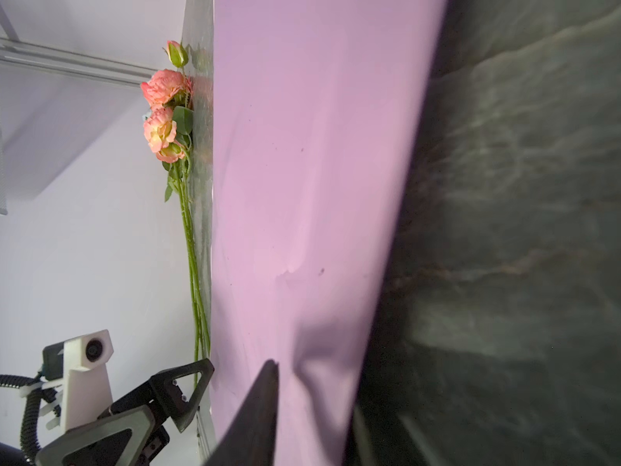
Input: For the surface at column 285, row 141 and the surface at column 159, row 183, which is farther from the camera? Tell me briefly.
Output: The surface at column 159, row 183, by depth.
Input: The surface at column 373, row 364 is how far from the camera? Roughly is fine. Tell me briefly.
Output: Maybe 9 cm.
Input: What is the distance between the camera and the surface at column 421, row 178? Roughly is fine. Answer in a sentence.
Output: It's about 6 cm away.
Input: Is it the surface at column 113, row 79 or the surface at column 385, row 330 that's farther from the camera? Answer in a sentence.
Output: My answer is the surface at column 113, row 79.
